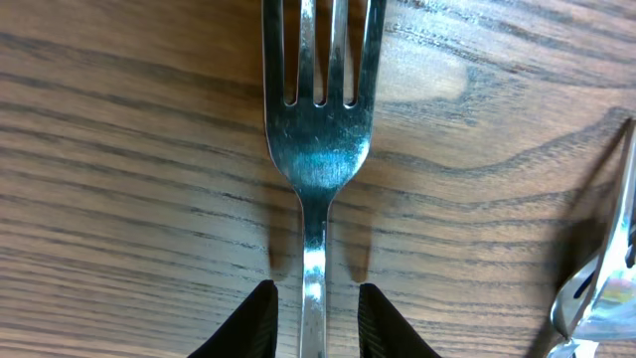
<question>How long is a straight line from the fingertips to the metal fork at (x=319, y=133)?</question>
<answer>4.9 centimetres</answer>
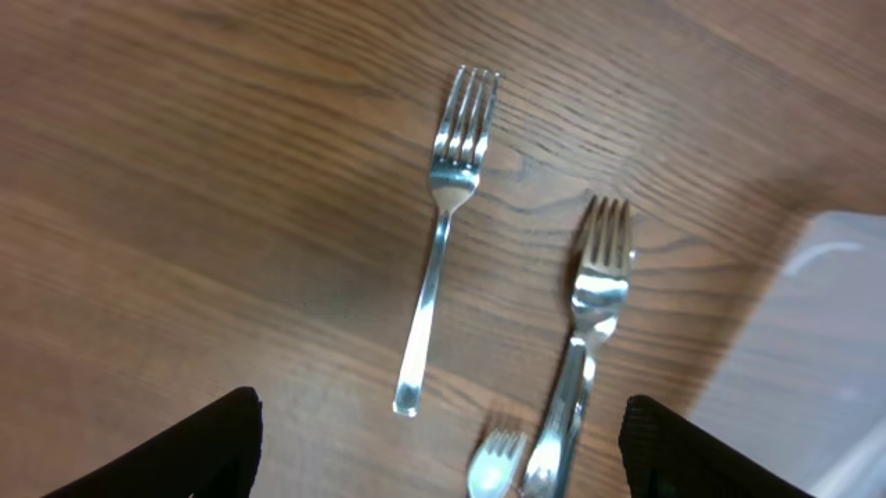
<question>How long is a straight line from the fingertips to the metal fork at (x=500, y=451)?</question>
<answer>19.1 centimetres</answer>
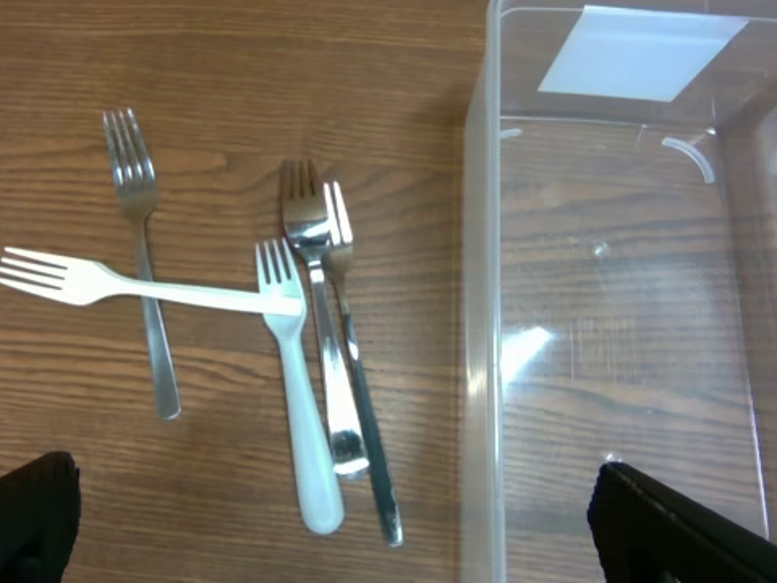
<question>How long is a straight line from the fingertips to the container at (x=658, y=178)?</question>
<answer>32.3 centimetres</answer>
